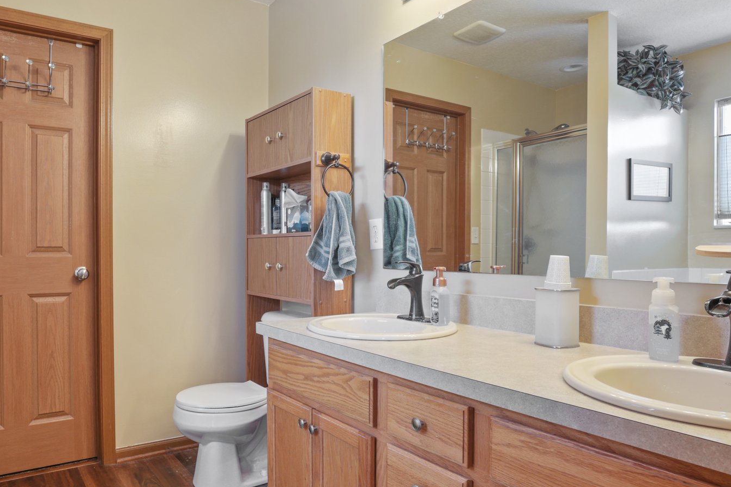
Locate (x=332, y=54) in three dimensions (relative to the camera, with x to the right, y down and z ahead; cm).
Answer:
(-17, -86, 242)

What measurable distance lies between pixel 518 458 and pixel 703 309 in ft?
1.99

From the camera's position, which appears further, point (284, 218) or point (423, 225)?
point (284, 218)

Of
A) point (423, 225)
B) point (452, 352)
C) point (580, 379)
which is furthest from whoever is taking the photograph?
point (423, 225)

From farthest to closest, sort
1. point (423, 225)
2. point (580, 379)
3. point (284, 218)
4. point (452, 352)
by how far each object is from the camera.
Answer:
point (284, 218), point (423, 225), point (452, 352), point (580, 379)

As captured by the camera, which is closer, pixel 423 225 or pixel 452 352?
pixel 452 352

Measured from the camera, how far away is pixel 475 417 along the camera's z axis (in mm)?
1087

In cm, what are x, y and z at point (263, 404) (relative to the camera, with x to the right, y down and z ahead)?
(-45, 69, 218)

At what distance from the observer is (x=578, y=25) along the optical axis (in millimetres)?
1535

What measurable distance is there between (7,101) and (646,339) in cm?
258

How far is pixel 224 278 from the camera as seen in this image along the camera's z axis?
277cm

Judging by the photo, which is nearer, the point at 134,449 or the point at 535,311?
the point at 535,311

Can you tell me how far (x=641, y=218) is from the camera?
4.60ft

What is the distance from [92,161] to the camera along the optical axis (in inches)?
94.8

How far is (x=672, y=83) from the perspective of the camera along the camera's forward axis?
135 centimetres

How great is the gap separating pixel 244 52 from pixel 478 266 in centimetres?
187

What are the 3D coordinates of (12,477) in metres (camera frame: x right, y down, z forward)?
(-1.60, 1.07, 2.15)

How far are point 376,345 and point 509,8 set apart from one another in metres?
1.10

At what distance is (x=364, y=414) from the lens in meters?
1.35

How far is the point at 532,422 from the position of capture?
985 mm

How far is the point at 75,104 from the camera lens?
7.78 ft

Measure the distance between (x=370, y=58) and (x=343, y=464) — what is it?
1.58 m

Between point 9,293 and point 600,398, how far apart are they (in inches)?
92.9
